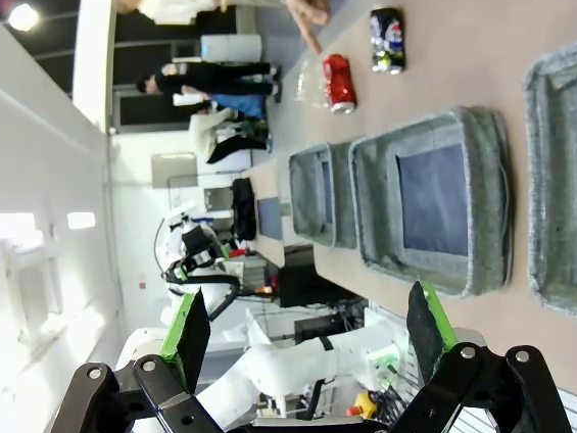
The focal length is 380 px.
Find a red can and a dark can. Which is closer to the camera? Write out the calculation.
Red can: at (340, 92), depth ≈ 76.2 cm
Dark can: at (387, 42), depth ≈ 56.7 cm
Compare the depths: 56.7 < 76.2
Closer: dark can
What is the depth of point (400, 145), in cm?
60.0
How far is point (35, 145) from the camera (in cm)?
285.5
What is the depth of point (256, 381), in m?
0.844
